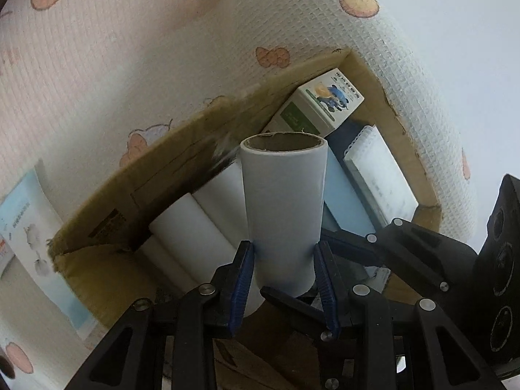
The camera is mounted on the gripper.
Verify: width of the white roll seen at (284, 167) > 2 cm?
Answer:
yes
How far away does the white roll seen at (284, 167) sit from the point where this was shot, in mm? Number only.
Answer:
88
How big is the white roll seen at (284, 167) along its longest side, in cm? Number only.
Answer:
8.5
